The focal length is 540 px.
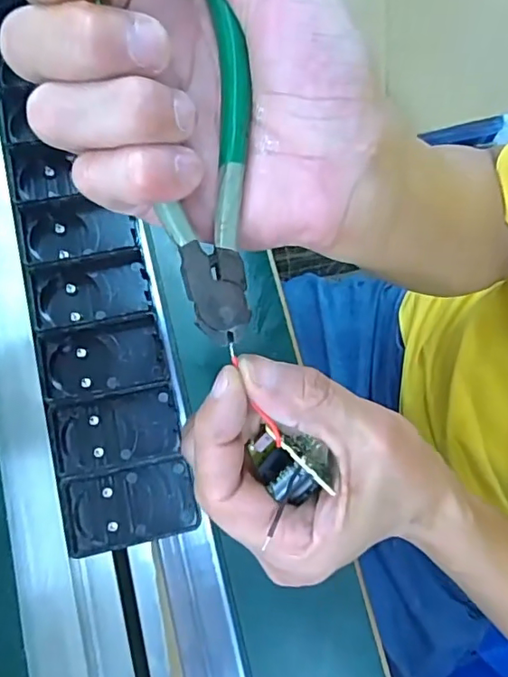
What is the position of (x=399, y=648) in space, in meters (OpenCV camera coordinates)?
(0.132, 0.282, 0.494)

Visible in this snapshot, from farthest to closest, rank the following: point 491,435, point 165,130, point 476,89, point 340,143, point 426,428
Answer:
point 476,89
point 426,428
point 491,435
point 340,143
point 165,130

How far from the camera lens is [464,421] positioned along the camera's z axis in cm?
43.7

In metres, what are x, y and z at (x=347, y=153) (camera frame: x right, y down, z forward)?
(0.033, -0.066, 0.192)

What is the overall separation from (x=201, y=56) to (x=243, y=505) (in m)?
0.16

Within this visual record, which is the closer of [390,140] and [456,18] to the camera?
[390,140]

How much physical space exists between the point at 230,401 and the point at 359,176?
0.09m

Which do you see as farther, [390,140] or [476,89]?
[476,89]

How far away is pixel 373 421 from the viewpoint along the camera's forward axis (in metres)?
0.21

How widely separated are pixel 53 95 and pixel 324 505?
0.17 metres

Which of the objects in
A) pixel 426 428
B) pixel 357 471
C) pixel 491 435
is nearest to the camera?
pixel 357 471

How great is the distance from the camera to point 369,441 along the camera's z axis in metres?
0.21

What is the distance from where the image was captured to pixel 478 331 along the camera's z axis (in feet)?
1.46

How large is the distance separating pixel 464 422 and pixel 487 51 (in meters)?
0.49

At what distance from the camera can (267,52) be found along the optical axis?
176 mm

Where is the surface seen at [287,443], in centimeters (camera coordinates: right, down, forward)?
(1.3, 4.0, 20.9)

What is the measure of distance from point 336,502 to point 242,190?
0.407 feet

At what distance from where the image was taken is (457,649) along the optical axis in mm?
499

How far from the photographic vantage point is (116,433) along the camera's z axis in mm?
326

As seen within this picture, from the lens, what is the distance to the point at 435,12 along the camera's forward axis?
59.1cm

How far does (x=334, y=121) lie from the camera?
0.18m

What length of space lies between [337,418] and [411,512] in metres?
0.06
